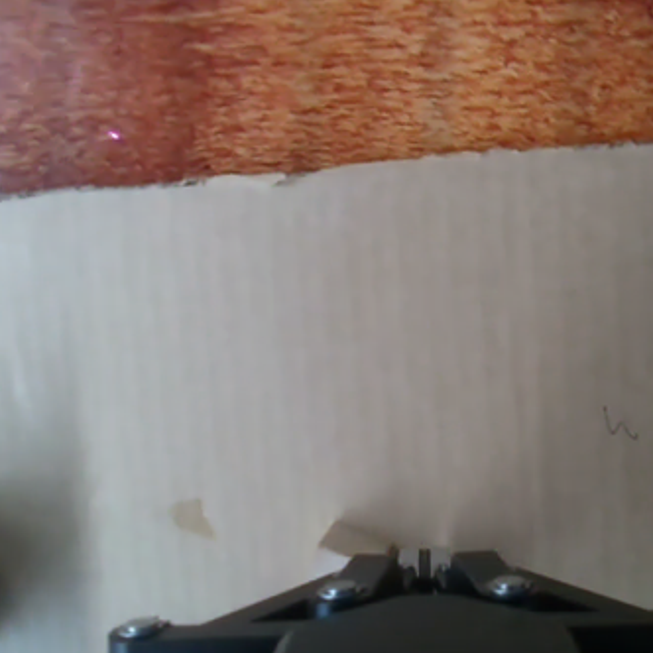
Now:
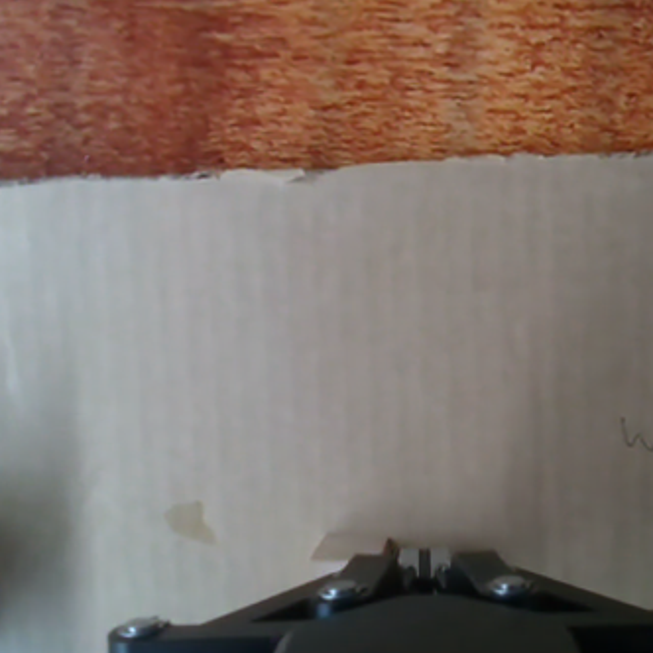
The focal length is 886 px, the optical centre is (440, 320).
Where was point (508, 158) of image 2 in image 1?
[483, 154]
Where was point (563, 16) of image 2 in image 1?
[534, 12]
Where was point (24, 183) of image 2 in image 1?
[23, 197]
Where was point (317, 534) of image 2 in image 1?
[316, 526]
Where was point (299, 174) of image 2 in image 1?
[281, 177]
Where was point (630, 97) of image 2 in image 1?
[603, 89]
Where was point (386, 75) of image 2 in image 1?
[363, 77]
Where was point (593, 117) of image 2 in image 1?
[567, 110]
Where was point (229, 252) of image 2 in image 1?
[218, 257]
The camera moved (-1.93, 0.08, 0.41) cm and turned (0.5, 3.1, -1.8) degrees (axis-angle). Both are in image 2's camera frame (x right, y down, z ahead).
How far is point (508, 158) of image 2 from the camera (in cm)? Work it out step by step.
Same point in image 1: (483, 154)
Lens distortion: small
With the camera's turn undone = (483, 154) rotated by (-0.5, -3.1, 1.8) degrees = (440, 163)
Shift in x = 440 - 508 = -68 px
Pixels from centre = 440 - 440 = 0 px
Depth = (focal length * move right - pixels from centre * move ahead) / shift = (886 * (-1.93) - 0 * 0.41) / (-68) = (-1709.98 - 0) / (-68) = -1709.98 / (-68) = 25.1 cm
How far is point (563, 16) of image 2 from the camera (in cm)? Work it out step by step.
Same point in image 1: (534, 12)
Lens distortion: small
With the camera's turn undone = (534, 12) rotated by (-0.5, -3.1, 1.8) degrees = (495, 24)
Shift in x = 495 - 563 = -68 px
Pixels from centre = 495 - 440 = 55 px
Depth = (focal length * move right - pixels from centre * move ahead) / shift = (886 * (-1.93) - 55 * 0.41) / (-68) = (-1709.98 - 22.55) / (-68) = -1732.53 / (-68) = 25.5 cm
